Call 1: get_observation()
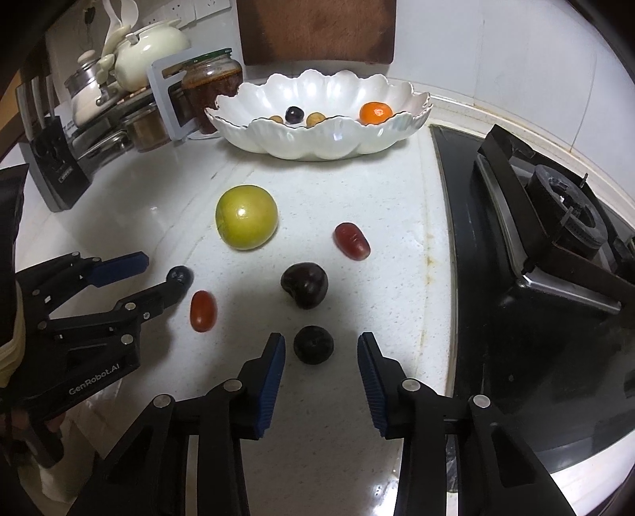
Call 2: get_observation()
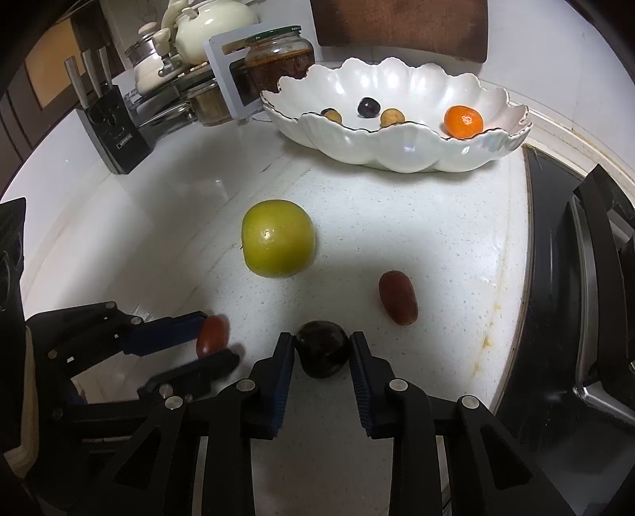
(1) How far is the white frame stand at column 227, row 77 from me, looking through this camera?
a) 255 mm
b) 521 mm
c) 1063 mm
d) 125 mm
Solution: a
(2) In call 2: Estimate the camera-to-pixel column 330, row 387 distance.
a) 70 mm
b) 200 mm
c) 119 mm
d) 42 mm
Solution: c
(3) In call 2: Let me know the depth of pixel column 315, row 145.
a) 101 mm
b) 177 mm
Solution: b
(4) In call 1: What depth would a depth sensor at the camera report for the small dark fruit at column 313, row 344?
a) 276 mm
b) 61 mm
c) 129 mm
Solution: c
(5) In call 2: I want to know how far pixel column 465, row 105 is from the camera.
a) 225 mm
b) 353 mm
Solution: a
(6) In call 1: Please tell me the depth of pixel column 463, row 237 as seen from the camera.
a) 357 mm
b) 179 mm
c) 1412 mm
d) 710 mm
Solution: b
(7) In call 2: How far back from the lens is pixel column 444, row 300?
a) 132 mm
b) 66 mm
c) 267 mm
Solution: a
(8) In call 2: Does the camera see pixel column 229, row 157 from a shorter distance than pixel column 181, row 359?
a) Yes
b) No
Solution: b
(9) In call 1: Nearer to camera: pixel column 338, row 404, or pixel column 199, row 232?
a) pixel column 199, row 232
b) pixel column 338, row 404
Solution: b
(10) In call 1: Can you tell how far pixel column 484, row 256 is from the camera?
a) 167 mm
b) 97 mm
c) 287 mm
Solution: a
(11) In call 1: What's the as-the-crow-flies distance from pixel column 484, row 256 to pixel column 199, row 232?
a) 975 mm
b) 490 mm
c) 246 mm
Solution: c
